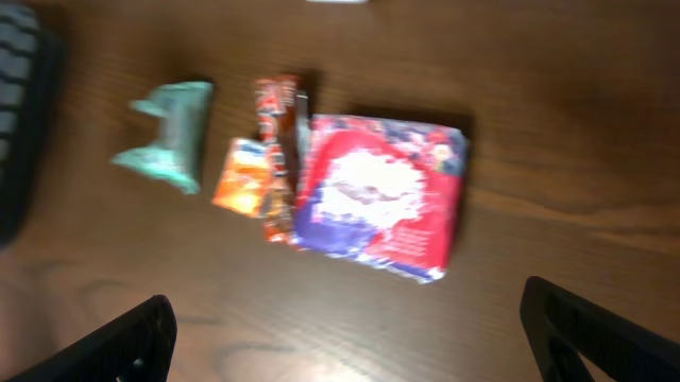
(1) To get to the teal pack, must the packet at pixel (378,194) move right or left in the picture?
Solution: left
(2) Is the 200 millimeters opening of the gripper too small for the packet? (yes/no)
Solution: no
